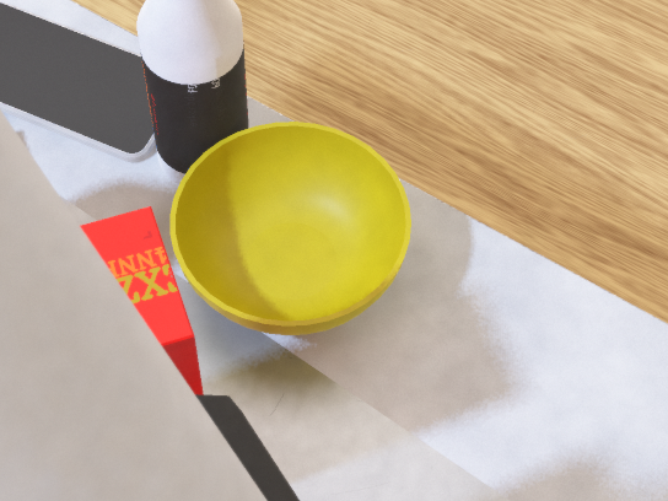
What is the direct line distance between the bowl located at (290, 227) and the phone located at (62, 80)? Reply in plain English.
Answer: It comes to 175 millimeters.
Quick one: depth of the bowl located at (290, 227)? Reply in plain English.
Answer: It's roughly 801 millimeters from the lens.
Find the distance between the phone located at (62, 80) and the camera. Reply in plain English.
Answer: About 849 millimeters.
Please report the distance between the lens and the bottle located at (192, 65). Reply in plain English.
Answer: Depth: 718 millimeters.
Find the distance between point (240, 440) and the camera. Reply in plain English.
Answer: Looks like 499 millimeters.
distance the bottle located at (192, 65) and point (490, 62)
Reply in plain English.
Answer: Around 1046 millimeters.
